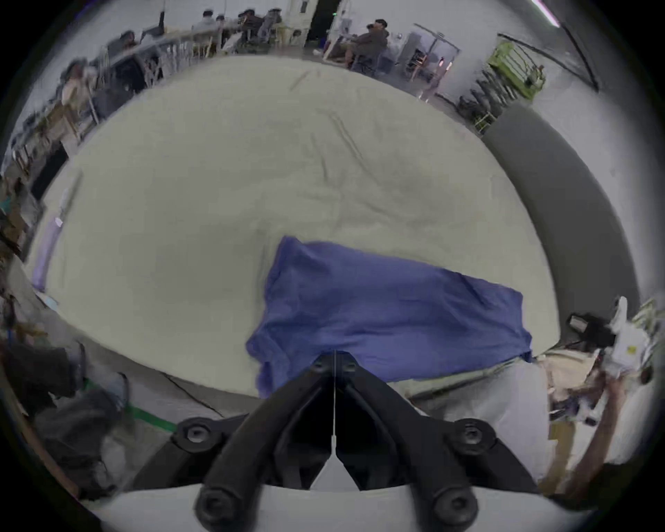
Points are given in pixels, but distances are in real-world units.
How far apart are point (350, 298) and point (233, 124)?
411 mm

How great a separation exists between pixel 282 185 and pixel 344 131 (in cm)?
24.3

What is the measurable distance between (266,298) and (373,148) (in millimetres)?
390

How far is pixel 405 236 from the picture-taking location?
308mm

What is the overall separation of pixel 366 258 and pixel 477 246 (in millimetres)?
314

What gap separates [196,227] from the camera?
0.21 meters

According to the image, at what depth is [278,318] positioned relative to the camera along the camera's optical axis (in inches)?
7.77

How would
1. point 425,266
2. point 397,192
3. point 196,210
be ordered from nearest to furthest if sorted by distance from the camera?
point 196,210 < point 425,266 < point 397,192

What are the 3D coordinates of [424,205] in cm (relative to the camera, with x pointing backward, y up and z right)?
(-35.9, 12.4, 18.5)

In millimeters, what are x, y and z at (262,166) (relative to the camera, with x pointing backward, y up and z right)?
(-280, 162, -114)

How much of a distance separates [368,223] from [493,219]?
0.48m

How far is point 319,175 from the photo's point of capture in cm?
30.5

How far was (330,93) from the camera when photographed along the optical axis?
487mm

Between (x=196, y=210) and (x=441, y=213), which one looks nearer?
(x=196, y=210)

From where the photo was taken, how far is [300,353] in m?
0.19

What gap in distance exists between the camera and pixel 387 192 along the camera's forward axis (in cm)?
33.8

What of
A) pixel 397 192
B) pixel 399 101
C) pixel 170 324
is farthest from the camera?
pixel 399 101

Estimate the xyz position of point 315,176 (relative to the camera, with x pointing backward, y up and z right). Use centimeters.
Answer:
(-30.2, 14.8, -2.8)

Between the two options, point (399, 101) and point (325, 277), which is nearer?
point (325, 277)

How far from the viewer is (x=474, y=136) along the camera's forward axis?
972 mm

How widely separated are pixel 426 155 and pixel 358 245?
1.385 ft

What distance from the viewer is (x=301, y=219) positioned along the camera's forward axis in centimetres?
26.1

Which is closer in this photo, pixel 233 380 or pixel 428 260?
pixel 233 380
